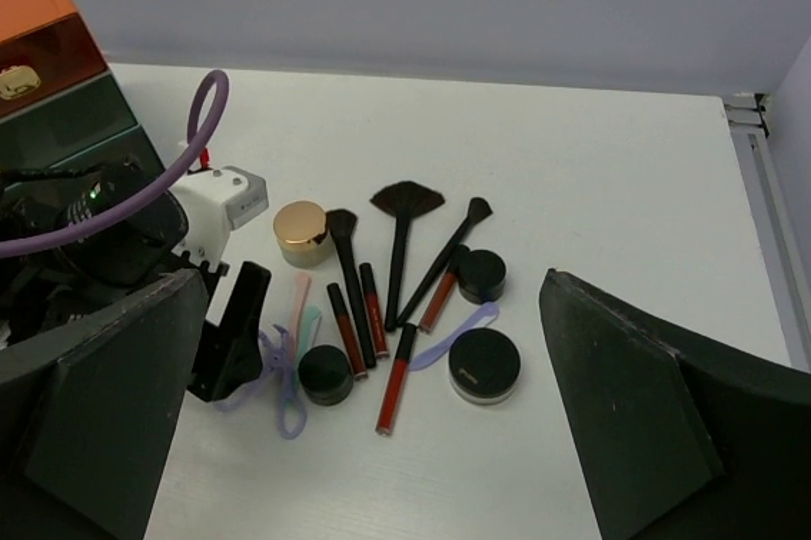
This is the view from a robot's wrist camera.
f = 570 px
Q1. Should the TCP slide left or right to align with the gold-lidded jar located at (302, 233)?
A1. left

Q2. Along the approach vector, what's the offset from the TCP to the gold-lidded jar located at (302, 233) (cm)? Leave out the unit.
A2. 26.9

